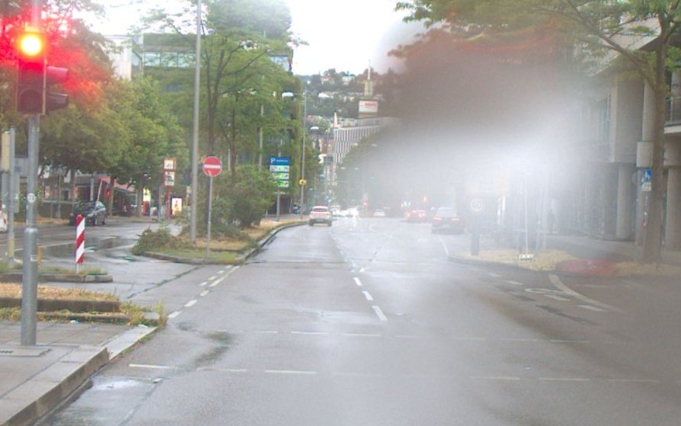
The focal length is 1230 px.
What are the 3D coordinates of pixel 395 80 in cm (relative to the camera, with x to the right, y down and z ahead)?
(189, -431, 4191)

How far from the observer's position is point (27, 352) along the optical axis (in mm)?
11964

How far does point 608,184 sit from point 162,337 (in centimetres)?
6122

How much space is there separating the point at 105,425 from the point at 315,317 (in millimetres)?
9959

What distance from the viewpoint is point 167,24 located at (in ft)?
162

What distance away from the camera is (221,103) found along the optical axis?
185 ft

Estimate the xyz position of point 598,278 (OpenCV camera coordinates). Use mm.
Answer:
(6965, 1688, 33245)

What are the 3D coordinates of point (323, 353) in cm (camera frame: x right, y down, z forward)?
(-19, 155, 1411)

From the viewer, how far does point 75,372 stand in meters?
10.8

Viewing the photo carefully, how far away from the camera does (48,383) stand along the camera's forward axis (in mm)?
10004

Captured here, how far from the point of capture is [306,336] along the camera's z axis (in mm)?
15906

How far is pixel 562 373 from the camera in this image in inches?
501

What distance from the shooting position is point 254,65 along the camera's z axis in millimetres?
49248

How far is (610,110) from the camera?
68484mm

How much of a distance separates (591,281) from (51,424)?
939 inches
